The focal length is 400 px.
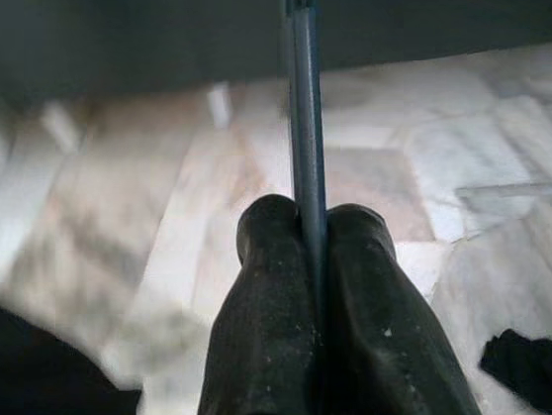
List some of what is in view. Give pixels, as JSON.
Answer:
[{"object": "black hanger", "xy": [304, 133]}]

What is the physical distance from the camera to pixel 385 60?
2.695ft

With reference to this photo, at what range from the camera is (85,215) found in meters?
0.945

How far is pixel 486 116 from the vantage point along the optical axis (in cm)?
102.5

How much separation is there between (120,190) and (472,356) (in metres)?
0.843

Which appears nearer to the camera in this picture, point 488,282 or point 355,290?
point 355,290

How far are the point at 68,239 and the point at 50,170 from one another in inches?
8.63

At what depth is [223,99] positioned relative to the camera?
0.977 metres

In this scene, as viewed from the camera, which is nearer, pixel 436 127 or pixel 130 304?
pixel 130 304

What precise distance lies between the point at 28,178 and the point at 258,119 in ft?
1.982

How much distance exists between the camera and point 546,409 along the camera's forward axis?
2.252ft

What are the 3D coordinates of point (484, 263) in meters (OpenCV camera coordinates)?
(0.437, 0.118, 0.832)

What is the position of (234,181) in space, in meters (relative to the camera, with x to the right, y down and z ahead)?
(-0.099, -0.062, 0.970)

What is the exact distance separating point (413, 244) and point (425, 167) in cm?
20.8

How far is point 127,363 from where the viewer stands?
774 mm

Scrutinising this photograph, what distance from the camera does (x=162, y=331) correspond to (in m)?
0.802

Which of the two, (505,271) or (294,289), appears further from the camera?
(505,271)

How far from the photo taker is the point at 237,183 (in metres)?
0.966
